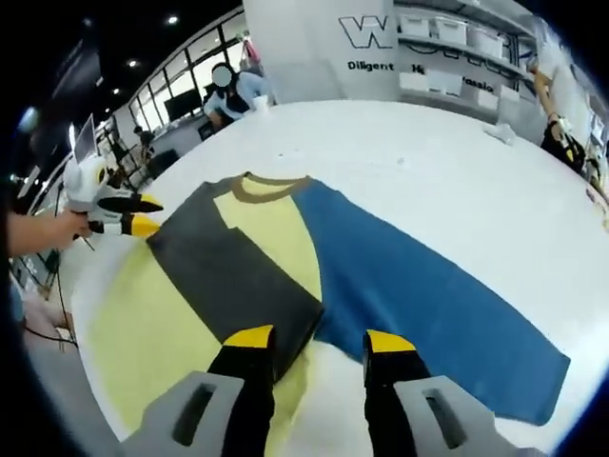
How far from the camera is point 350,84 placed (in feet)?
6.04

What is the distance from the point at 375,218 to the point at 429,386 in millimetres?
188

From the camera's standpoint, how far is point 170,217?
0.29m

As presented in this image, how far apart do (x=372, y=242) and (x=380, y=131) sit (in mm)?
343

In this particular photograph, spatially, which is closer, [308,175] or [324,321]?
[324,321]

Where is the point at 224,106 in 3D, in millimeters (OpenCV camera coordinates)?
(-891, -1285, 1496)

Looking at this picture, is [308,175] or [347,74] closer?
[308,175]

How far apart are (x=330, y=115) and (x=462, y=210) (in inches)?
20.04

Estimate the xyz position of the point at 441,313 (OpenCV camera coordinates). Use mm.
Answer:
(105, 63, 137)

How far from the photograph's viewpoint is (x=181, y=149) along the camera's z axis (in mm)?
1791

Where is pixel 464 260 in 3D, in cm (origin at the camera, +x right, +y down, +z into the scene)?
(15.6, 2.3, 16.8)

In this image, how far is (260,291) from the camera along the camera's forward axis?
0.17 m

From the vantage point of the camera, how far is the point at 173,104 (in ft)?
5.53

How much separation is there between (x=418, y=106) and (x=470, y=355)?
2.811 feet

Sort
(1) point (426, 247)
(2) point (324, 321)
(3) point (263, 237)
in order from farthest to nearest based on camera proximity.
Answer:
(3) point (263, 237) → (1) point (426, 247) → (2) point (324, 321)

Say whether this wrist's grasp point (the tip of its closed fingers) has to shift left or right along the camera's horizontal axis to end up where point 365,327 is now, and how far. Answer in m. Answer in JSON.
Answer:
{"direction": "right", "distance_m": 0.028}

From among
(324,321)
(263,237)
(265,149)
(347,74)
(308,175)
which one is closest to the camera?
(324,321)

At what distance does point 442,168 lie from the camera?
0.929 feet

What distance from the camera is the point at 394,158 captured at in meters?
0.32

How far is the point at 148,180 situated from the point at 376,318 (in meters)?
4.46

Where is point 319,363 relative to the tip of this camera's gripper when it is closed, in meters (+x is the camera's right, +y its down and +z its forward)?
(-0.009, 0.040, 0.006)

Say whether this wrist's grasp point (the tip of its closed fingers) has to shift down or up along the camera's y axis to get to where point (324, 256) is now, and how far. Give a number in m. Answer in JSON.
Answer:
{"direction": "up", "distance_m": 0.038}

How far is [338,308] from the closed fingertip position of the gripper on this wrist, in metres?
0.03

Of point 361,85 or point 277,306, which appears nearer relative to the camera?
point 277,306

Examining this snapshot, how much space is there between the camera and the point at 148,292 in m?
0.20

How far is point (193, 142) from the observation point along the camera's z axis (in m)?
1.68

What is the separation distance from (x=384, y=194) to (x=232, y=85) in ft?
6.41
